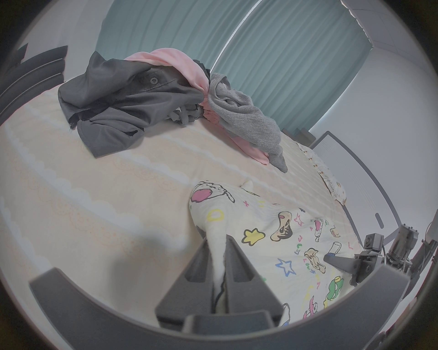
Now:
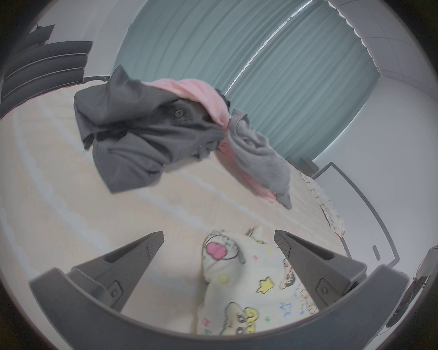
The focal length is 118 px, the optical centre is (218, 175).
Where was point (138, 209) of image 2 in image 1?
[119, 168]
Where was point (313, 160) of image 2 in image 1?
[309, 130]
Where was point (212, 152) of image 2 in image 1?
[197, 120]
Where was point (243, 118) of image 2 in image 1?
[222, 81]
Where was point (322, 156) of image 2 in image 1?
[318, 125]
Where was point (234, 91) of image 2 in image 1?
[220, 65]
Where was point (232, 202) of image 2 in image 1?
[219, 161]
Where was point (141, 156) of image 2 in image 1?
[120, 121]
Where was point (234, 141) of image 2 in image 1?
[215, 103]
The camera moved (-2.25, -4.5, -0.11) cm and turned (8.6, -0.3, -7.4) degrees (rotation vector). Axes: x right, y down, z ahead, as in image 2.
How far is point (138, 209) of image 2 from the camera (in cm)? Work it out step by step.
In image 1: (119, 168)
Lens distortion: too large to triangulate
Depth ≈ 11.6 cm
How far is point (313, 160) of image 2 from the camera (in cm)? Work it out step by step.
In image 1: (309, 130)
Lens distortion: too large to triangulate
Depth ≈ 154.6 cm
